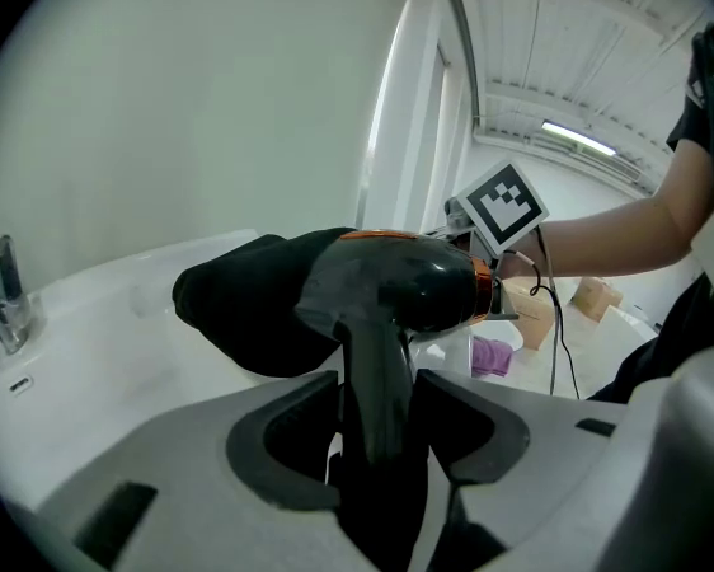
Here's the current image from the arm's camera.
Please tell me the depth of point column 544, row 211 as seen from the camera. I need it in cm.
11.6 cm
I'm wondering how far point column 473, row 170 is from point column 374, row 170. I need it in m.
3.234 m
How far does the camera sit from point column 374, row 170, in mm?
1009 mm
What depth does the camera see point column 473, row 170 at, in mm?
2927 mm
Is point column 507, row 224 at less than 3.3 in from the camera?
No
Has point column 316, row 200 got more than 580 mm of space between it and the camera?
Yes
